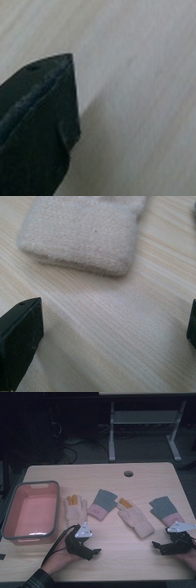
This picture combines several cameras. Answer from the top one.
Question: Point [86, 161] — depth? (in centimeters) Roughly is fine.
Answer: Around 11 cm.

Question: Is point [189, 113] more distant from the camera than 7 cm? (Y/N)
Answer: Y.

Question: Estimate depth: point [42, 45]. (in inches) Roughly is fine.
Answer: Around 5 in.

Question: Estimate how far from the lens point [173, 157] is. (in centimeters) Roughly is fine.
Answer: Around 10 cm.

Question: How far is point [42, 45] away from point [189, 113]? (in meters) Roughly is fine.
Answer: Around 0.05 m.

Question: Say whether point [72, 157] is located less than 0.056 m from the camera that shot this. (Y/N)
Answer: N.

